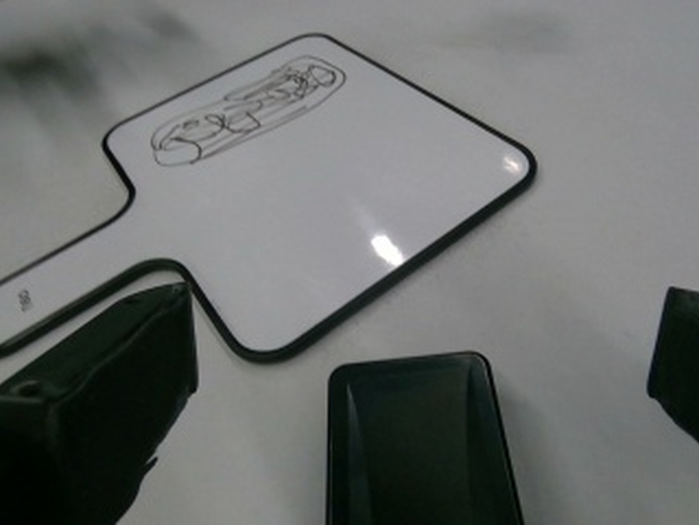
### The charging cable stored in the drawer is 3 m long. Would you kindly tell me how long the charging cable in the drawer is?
3 m

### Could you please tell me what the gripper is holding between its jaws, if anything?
Nothing at the moment

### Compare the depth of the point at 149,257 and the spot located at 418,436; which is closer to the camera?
Between the point at 149,257 and the spot located at 418,436, the one closer to the camera is the spot located at 418,436.

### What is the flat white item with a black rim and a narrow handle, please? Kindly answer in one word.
Whiteboard

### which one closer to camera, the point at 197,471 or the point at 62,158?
Between the point at 197,471 and the point at 62,158, the lens is nearest to the point at 197,471.

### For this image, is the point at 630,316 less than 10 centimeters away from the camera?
no

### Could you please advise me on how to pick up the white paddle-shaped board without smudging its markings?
Please grip it by the narrow handle and avoid touching the drawn-on area.

